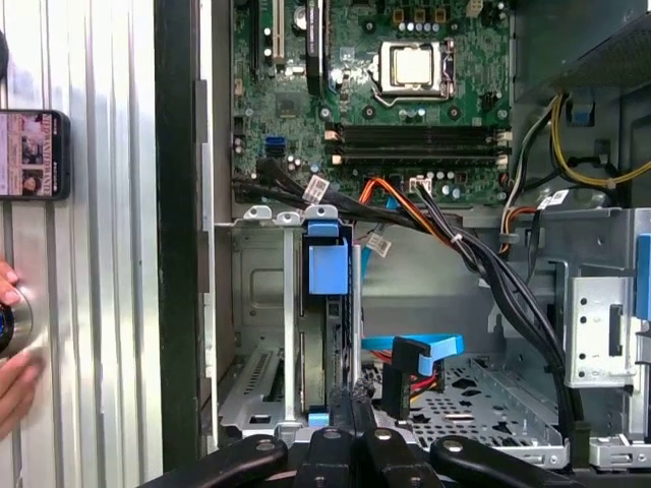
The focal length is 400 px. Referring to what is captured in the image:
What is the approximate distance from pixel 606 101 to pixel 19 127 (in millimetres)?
529

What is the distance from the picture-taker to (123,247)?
0.372 metres

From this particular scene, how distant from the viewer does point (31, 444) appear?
0.379 m

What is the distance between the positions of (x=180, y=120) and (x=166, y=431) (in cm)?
15.6

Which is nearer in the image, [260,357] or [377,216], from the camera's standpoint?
[377,216]

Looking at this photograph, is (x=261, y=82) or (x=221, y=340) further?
(x=261, y=82)

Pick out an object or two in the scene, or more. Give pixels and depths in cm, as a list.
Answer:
- disk (328, 269): 21.8 cm
- phone (31, 153): 35.4 cm

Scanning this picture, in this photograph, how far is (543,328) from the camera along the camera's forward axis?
26.0cm

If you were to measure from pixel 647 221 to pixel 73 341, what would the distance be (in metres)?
0.454

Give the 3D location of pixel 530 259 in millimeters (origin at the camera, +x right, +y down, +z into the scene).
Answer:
(150, 8, 292)

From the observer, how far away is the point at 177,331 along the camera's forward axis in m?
0.201

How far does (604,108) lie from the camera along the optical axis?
36.4cm

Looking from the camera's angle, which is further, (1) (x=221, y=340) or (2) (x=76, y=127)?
(2) (x=76, y=127)

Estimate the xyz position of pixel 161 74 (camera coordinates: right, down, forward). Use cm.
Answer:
(-8.0, -8.5, 19.5)

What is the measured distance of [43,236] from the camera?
1.216 ft

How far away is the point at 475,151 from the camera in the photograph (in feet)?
1.148

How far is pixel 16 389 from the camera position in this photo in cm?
35.4

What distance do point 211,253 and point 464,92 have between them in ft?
0.896
